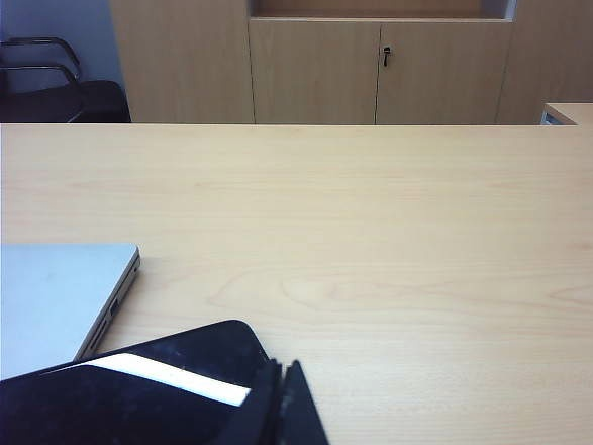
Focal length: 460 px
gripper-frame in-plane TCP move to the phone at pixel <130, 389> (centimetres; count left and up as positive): [9.9, -13.4]
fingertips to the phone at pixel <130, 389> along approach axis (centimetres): 9.4
